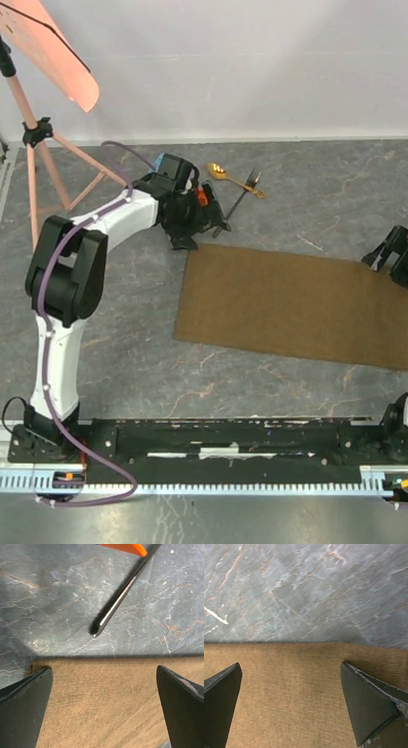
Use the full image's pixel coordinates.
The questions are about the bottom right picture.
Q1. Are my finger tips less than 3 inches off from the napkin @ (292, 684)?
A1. yes

